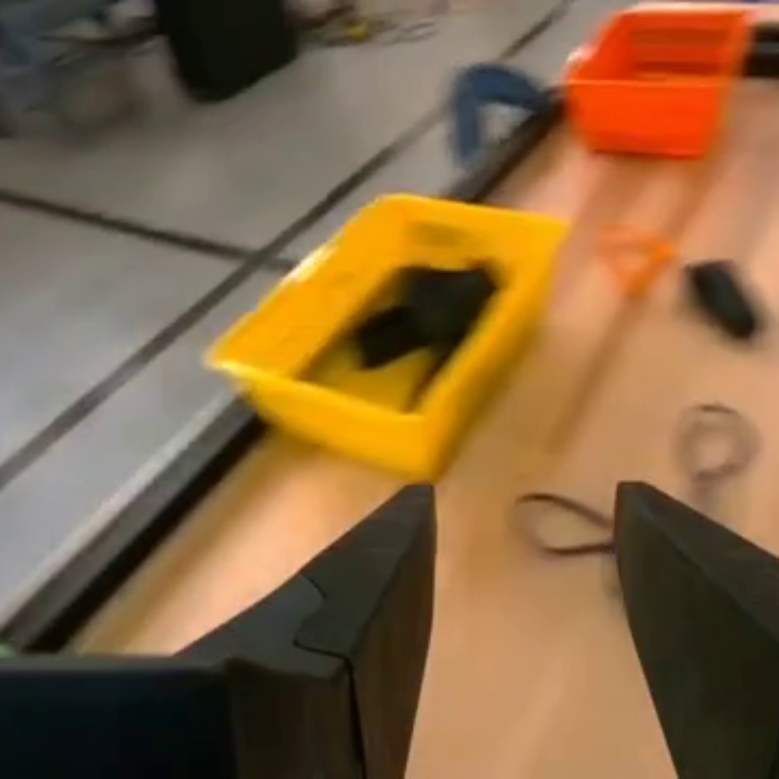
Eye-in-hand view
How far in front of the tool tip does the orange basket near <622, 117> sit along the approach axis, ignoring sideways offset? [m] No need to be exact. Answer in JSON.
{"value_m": 0.43}

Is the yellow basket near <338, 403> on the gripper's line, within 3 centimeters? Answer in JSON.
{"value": false}

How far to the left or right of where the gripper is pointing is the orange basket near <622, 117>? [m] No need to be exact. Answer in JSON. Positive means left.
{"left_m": -0.09}

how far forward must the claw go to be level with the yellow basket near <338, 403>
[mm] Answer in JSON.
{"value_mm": 165}

